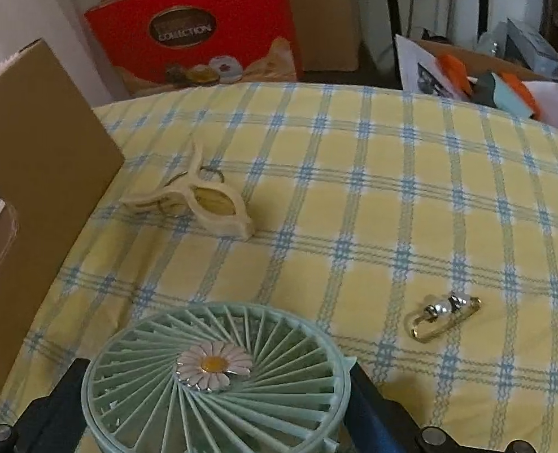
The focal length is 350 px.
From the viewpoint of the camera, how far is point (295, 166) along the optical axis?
206 millimetres

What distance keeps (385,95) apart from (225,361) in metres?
0.220

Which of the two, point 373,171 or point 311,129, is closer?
point 373,171

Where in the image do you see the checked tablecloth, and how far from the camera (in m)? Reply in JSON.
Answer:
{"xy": [423, 211], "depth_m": 0.174}

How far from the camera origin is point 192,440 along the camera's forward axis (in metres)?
0.077

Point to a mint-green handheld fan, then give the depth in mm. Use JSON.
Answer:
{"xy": [219, 403], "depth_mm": 87}

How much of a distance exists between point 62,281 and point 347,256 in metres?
0.163

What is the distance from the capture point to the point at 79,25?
0.422m

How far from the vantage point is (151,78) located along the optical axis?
0.567 meters

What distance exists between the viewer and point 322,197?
0.618ft

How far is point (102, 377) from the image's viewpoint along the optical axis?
9.2cm

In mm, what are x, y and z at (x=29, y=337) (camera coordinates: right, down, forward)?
(-143, 62, 155)

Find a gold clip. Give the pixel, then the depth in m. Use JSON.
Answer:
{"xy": [443, 315], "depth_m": 0.139}

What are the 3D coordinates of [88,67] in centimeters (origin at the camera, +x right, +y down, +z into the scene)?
(-27.5, -25.5, 43.5)

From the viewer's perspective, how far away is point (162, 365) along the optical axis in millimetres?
97

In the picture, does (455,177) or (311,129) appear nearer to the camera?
(455,177)

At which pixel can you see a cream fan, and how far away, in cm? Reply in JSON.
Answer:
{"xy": [194, 202], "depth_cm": 18.4}

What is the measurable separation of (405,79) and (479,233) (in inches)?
15.07

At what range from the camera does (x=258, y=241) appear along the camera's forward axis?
0.177 m

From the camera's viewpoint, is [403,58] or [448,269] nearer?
[448,269]

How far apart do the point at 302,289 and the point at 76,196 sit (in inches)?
5.93
